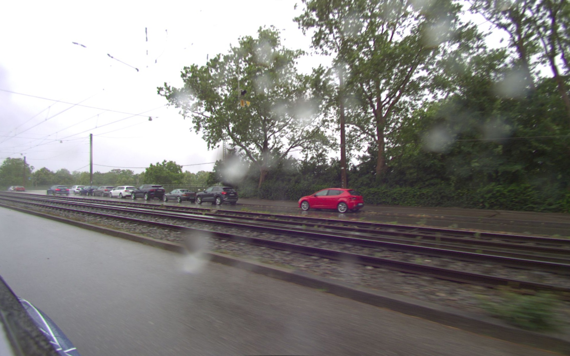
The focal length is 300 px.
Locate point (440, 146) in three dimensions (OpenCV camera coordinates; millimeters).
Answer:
(11371, -2121, 21078)

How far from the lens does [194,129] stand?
1186 inches

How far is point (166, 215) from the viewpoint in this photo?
13.2 metres

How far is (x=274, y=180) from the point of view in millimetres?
29082

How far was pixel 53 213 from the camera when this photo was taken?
13892 mm

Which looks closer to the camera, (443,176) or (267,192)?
(443,176)

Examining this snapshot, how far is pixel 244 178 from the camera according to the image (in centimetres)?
3207

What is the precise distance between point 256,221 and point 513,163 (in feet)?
51.8

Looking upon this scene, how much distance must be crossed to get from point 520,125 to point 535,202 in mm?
4309

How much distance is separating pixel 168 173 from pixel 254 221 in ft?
145

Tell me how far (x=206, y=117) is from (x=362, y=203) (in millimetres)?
18738

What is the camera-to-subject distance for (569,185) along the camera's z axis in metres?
16.4

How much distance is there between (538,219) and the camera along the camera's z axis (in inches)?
541

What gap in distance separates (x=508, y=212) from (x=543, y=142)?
4.80m

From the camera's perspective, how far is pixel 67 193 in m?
41.8

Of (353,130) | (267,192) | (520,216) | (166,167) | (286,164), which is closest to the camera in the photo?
(520,216)

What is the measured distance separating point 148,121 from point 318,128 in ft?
56.5

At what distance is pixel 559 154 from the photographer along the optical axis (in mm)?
15677

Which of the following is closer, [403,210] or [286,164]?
[403,210]

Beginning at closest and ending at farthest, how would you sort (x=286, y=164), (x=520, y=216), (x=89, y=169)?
(x=520, y=216), (x=286, y=164), (x=89, y=169)

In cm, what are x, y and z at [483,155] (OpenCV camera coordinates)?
(1244, -132, 1820)

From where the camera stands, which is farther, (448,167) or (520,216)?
(448,167)

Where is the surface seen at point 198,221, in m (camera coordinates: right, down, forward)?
(-2.97, 1.57, 10.69)
